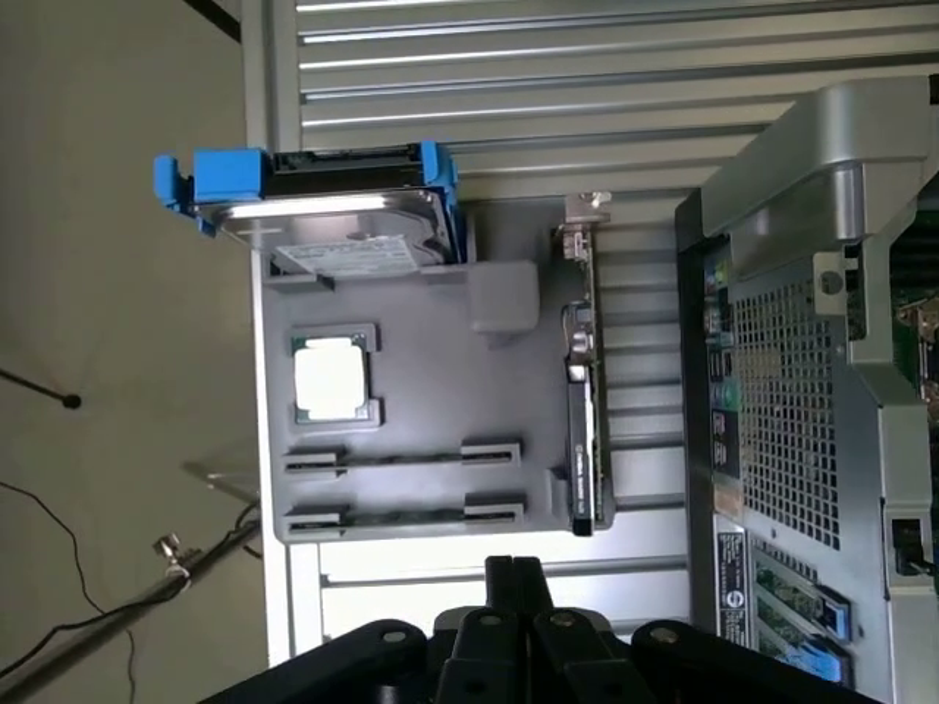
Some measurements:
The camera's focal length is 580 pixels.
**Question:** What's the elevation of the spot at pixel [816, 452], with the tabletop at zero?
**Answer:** 12.9cm

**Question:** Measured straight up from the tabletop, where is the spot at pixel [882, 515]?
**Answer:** 16.8cm

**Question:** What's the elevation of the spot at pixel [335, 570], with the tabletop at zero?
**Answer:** 0.0cm

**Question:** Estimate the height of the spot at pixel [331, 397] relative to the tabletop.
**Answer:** 2.2cm

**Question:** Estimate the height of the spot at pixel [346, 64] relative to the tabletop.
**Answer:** 0.0cm

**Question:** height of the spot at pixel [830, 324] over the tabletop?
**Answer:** 14.4cm

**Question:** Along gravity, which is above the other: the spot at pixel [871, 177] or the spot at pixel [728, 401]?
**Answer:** The spot at pixel [871, 177]

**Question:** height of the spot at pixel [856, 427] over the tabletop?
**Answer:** 15.7cm

